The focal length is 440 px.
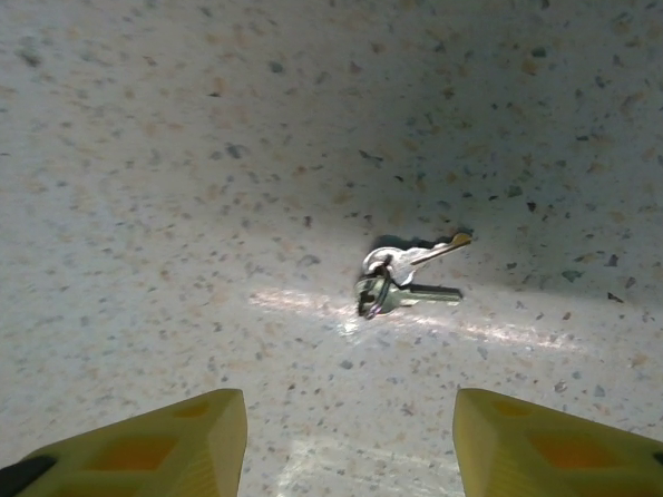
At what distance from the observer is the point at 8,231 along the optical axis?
0.539ft

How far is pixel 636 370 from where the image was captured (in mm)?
113

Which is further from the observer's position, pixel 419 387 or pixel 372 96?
pixel 419 387

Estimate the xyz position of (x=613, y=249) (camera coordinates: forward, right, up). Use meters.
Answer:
(0.105, 0.069, 0.000)

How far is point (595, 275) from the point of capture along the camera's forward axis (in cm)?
10.8

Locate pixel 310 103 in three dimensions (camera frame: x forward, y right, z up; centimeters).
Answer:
(11.5, -0.6, 3.8)

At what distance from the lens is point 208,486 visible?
0.072 m

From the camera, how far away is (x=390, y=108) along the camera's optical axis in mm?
109

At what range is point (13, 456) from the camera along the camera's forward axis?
0.216 metres

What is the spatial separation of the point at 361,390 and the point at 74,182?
11.8cm

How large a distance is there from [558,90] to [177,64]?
99 mm

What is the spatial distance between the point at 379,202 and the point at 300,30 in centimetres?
4.8

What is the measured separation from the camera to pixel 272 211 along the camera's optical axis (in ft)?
0.423

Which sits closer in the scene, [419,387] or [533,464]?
[533,464]

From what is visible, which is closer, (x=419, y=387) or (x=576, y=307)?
(x=576, y=307)

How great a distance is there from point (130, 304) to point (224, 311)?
3.8cm

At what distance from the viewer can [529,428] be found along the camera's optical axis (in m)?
0.070
